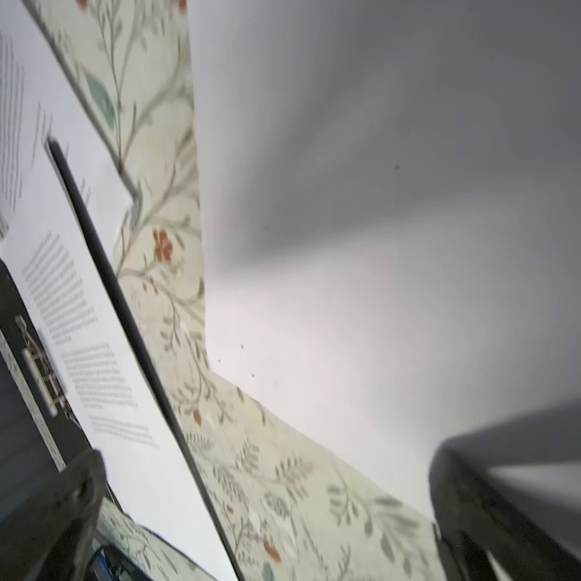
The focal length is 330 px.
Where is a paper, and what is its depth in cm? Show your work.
Position in the image: (45, 255)
Edge pixels: (21, 201), (180, 550)
Apparent size = √((180 − 21)² + (550 − 201)²) = 384 px
Physical size ≈ 29.8 cm
Distance = focal length × physical size / apparent size = 330 × 29.8 / 384 = 25.6 cm
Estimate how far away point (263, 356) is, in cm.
13.0
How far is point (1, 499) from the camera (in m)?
0.630
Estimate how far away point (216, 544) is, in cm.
22.3
